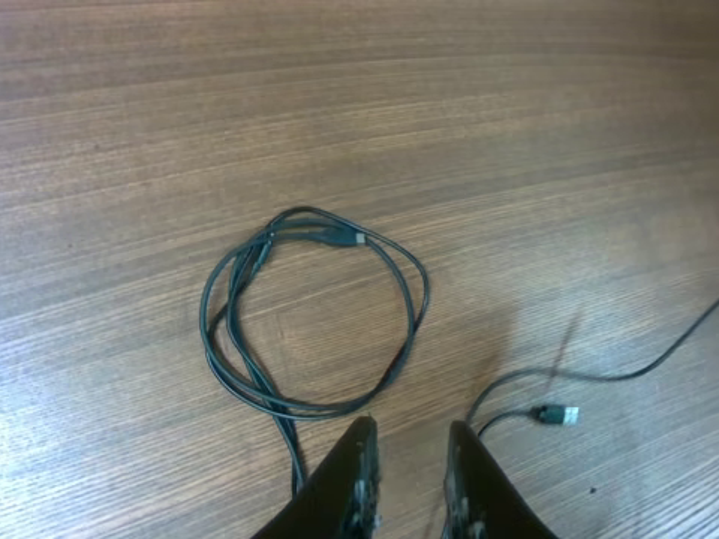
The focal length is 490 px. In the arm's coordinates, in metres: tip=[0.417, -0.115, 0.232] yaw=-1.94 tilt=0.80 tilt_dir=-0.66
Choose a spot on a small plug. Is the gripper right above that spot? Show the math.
Small plug: pixel (554, 413)
Where the gripper would land: (309, 426)
Gap right in the picture ≈ 0.184 m
Gap up in the picture ≈ 0.010 m
Picture right, in the arm's axes = (cos(yaw), sin(yaw)) = (cos(-1.94), sin(-1.94)) = (-0.361, -0.933)
Picture up, in the arm's axes = (-sin(yaw), cos(yaw)) = (0.933, -0.361)
Move = gap right * picture right + gap up * picture up = 0.184 * (-0.361, -0.933) + 0.010 * (0.933, -0.361) = (-0.057, -0.175) m
Target = tip + move = (0.417, -0.115) + (-0.057, -0.175) = (0.360, -0.290) m
Length of the move = sqrt((-0.057)^2 + (-0.175)^2) = 0.184 m
Lined up (within 0.02 m)? 0.184 >= 0.02, so no
